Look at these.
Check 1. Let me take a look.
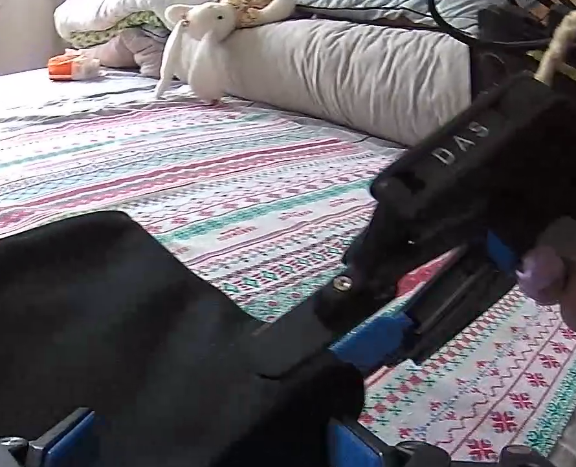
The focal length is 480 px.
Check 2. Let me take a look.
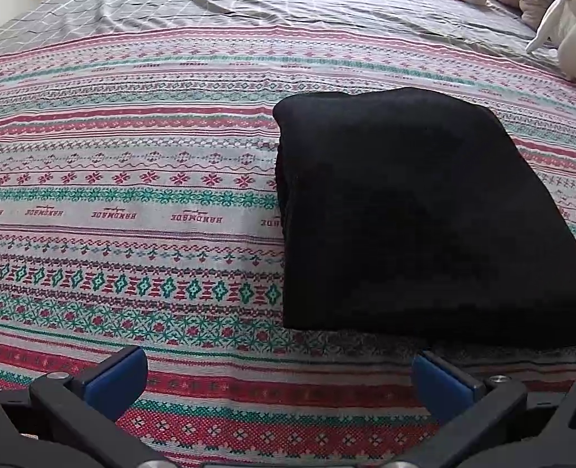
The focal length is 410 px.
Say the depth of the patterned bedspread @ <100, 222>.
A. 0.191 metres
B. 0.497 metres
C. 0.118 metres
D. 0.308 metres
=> D
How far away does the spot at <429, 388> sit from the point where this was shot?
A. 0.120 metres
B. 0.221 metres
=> A
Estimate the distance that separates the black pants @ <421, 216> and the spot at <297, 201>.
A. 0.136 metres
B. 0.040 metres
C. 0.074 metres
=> C
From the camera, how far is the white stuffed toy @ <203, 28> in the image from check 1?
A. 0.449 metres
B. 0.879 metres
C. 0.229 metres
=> B
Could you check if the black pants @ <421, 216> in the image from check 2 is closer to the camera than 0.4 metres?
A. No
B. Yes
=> B
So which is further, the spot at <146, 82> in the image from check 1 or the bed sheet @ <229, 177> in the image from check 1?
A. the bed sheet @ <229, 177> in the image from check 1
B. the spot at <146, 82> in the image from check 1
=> B
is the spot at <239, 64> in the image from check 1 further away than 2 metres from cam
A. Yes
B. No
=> B
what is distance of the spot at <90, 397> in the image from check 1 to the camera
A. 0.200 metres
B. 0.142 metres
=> A
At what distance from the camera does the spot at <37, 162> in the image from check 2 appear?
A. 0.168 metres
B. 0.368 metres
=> B
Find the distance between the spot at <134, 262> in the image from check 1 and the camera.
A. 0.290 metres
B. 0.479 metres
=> A
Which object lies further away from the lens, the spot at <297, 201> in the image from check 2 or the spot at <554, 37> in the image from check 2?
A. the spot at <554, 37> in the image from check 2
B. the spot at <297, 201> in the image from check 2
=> A
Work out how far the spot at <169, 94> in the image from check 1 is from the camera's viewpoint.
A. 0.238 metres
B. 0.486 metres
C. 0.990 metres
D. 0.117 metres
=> C
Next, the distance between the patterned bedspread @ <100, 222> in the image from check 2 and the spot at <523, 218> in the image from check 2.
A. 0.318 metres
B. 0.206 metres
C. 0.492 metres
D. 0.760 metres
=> A
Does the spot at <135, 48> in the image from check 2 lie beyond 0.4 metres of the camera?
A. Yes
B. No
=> A
